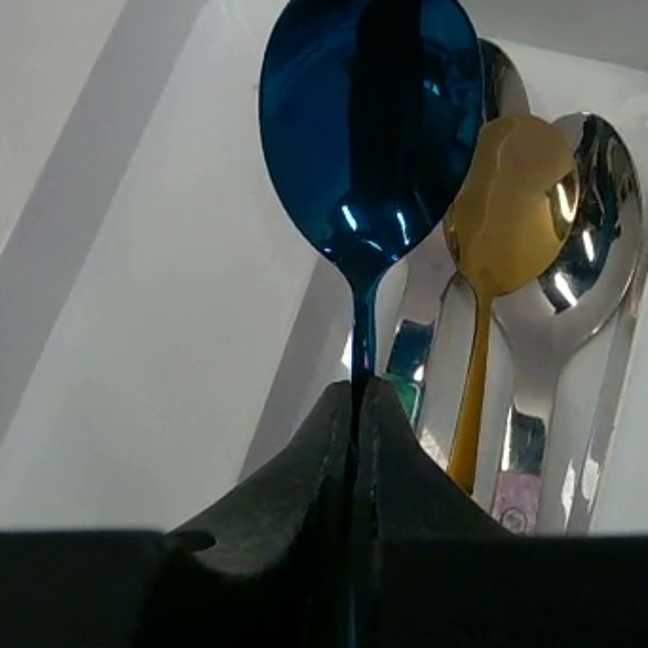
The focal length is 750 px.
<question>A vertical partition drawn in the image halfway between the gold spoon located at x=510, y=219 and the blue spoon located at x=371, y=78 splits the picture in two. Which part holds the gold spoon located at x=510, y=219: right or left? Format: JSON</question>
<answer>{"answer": "right"}</answer>
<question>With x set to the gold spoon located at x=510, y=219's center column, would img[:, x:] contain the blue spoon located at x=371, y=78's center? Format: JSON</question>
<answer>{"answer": "no"}</answer>
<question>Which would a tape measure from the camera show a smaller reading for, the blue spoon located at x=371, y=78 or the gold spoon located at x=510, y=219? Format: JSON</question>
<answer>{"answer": "the blue spoon"}</answer>
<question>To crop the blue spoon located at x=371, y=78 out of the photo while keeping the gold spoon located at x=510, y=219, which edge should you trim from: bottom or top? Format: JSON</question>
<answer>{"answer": "top"}</answer>
